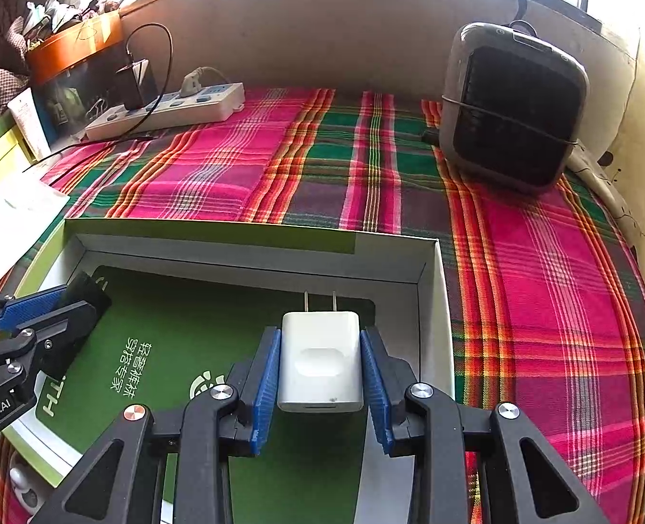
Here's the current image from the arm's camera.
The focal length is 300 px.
Between point x=550, y=283 and point x=533, y=381, the nearer to the camera turns out to be point x=533, y=381.
The camera is separated from point x=445, y=300 by 106 millimeters.
Subtracting the depth of point x=143, y=318 from that of point x=521, y=264 gives 23 millimeters.
